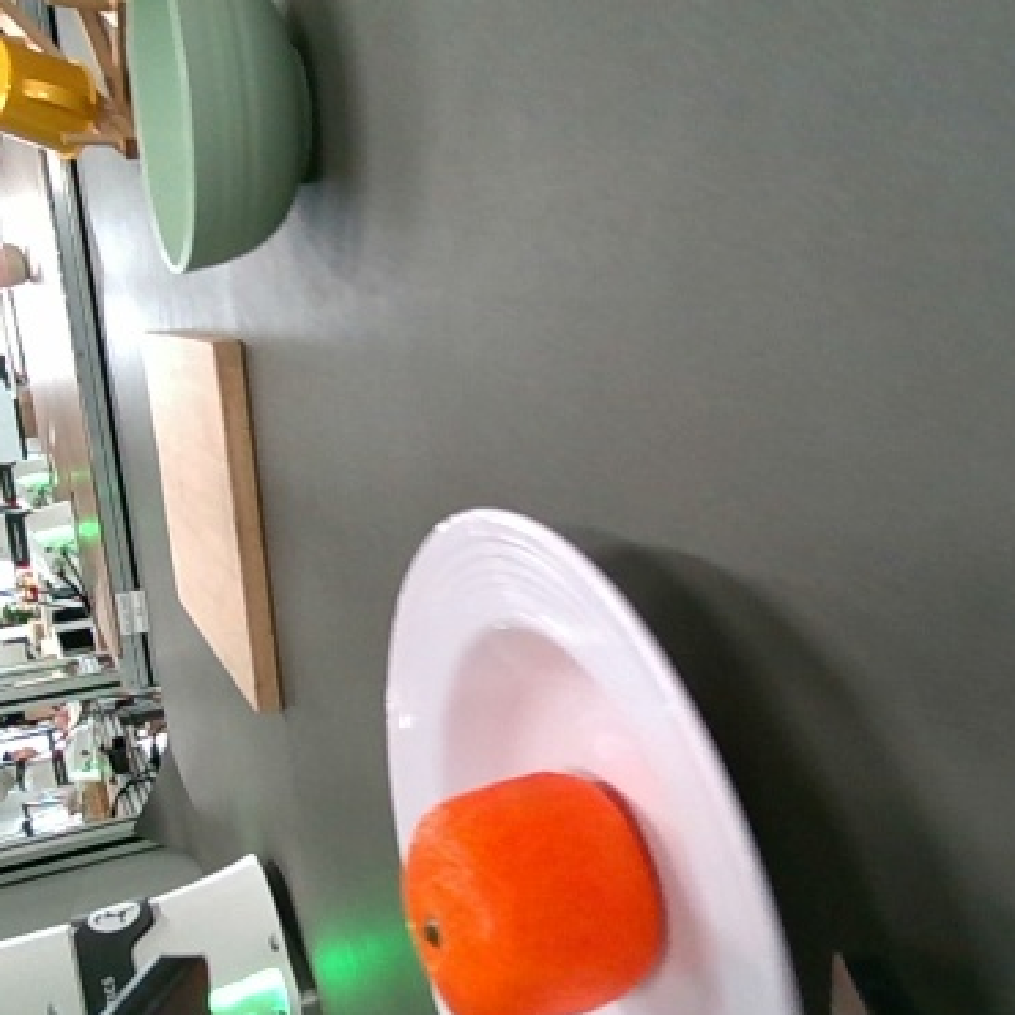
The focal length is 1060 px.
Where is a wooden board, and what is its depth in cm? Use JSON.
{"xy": [195, 373], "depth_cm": 67.6}
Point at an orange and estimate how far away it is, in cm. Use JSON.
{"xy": [537, 920], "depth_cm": 25.0}
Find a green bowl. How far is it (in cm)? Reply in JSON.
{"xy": [220, 86], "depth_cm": 39.0}
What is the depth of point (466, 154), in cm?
31.2
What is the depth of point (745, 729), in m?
0.228
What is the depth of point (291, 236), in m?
0.490
